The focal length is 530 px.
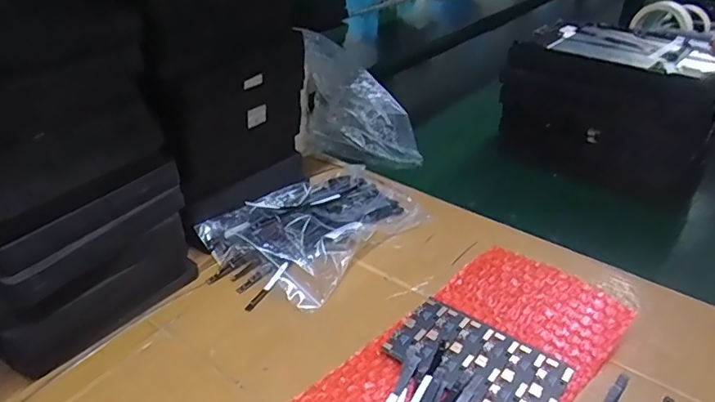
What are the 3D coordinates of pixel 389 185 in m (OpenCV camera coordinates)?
(0.041, -0.020, 0.672)

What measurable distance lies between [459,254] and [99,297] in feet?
1.13

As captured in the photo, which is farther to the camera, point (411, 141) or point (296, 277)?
point (411, 141)

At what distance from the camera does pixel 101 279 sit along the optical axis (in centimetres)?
42.2

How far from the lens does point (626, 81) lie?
2.102 feet

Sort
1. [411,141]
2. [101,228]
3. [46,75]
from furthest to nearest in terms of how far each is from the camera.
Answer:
[411,141] > [101,228] > [46,75]

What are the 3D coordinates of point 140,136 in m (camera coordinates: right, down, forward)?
(-0.167, -0.049, 0.409)

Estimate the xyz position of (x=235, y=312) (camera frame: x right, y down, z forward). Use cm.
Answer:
(-10.9, 10.0, 47.4)

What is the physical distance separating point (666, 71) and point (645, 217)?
0.21 metres

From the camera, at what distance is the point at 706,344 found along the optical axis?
0.45 metres

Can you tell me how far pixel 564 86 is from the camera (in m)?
0.70

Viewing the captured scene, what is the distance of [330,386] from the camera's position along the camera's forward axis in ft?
1.33

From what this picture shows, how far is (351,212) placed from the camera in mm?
572

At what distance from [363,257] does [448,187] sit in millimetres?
442

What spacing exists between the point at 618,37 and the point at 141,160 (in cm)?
64.1

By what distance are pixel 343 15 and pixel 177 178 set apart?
43.09 inches

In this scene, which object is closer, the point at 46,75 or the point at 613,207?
the point at 46,75

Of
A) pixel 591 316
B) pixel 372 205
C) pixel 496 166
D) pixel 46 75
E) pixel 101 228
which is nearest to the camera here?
pixel 46 75

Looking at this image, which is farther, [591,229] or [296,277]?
[591,229]

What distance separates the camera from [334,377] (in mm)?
414

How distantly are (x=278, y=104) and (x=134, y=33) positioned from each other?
0.19 m

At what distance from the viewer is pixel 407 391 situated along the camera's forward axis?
1.315ft

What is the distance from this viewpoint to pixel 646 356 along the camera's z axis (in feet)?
1.44
